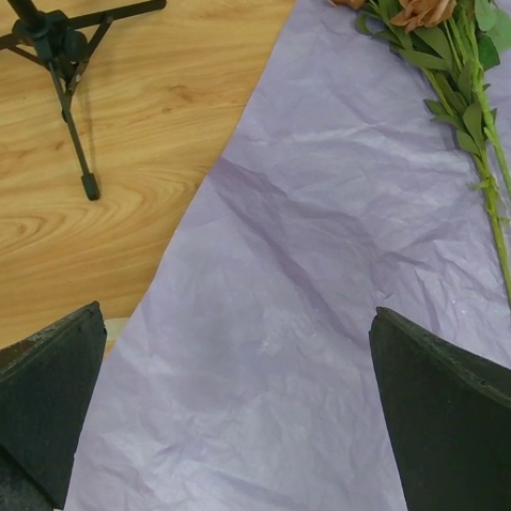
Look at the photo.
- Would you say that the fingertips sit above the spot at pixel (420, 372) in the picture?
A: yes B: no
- A
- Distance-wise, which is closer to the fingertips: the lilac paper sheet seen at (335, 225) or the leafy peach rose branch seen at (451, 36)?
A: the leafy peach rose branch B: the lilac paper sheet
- B
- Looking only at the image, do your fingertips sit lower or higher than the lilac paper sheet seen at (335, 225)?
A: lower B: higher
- A
